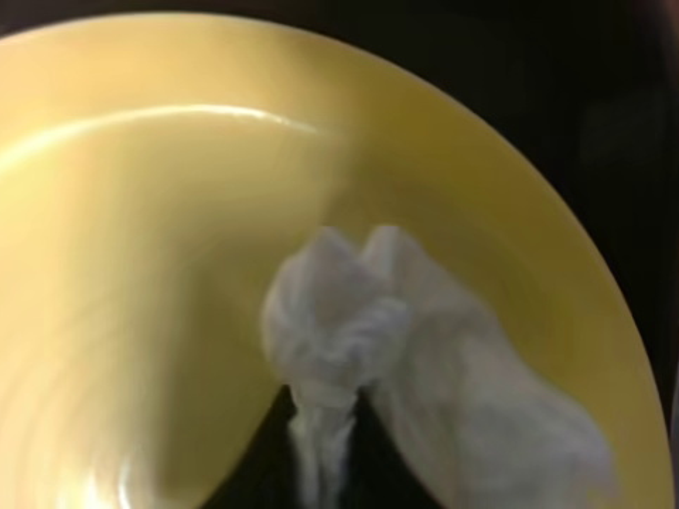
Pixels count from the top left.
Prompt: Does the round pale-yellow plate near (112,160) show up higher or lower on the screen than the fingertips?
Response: higher

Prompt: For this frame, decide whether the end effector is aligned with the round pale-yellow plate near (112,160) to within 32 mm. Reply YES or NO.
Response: NO

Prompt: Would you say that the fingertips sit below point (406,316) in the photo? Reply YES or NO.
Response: YES

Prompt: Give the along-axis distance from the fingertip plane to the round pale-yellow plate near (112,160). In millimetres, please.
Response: 24 mm

